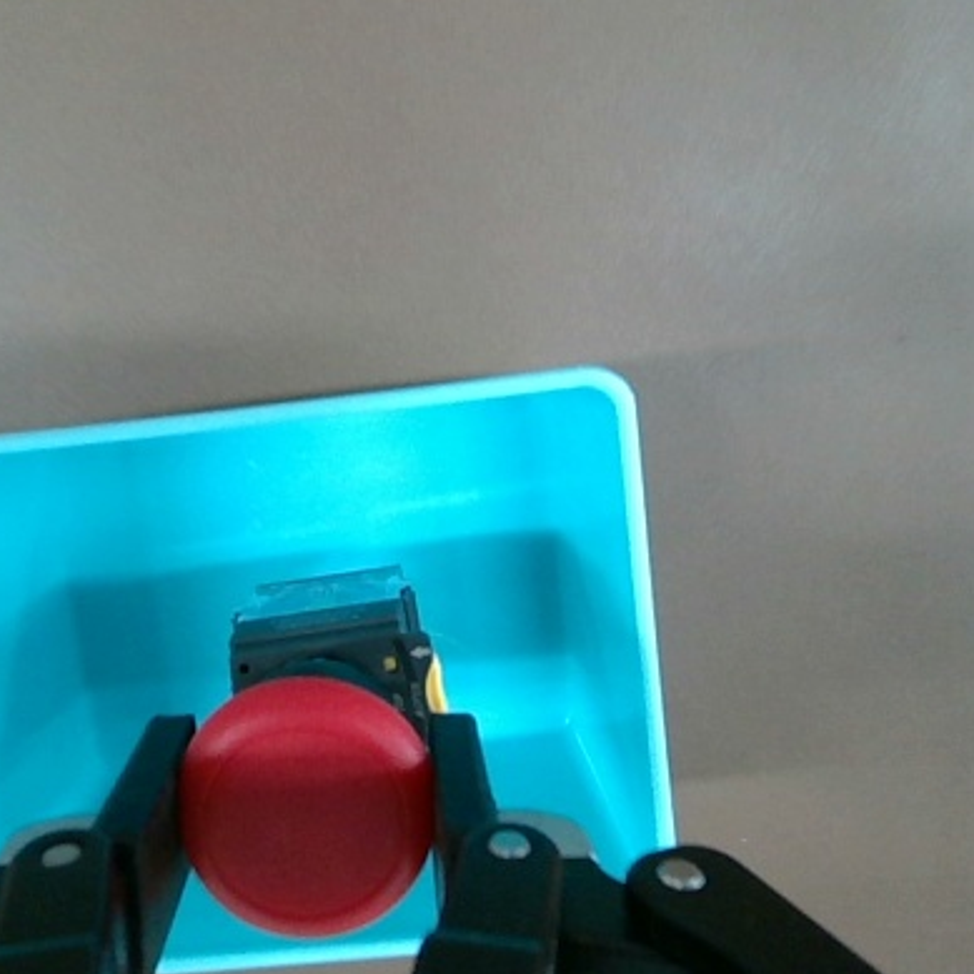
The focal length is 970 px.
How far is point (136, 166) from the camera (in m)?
0.238
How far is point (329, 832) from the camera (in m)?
0.136
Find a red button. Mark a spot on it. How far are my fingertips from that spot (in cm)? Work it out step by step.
Where the fingertips would meet: pixel (312, 771), depth ~ 16.4 cm
Red button: pixel (306, 779), depth ~ 13.6 cm
Forward = object depth - fingertip depth = 13.6 - 16.4 = -2.8 cm
Right of the fingertips ~ 0.1 cm
Down from the fingertips ~ -0.9 cm
Straight-line distance = sqrt(forward**2 + right**2 + down**2) = sqrt((-2.8)**2 + 0.1**2 + (-0.9)**2) = 2.9 cm
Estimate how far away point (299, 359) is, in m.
0.241
